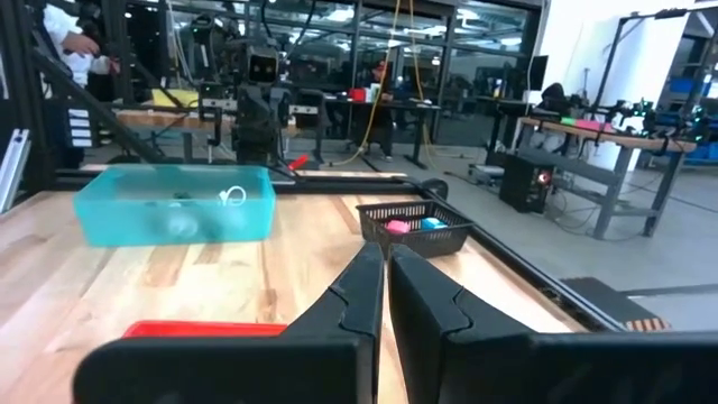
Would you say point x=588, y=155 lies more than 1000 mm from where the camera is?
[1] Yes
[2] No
[1] Yes
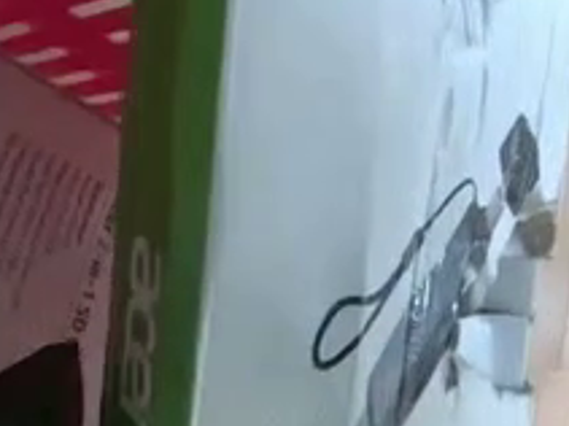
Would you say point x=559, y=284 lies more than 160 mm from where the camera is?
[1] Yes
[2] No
[1] Yes
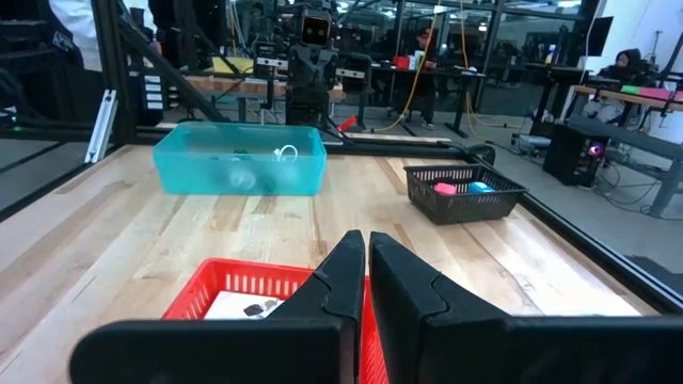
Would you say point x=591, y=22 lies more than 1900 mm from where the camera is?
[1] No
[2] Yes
[2] Yes
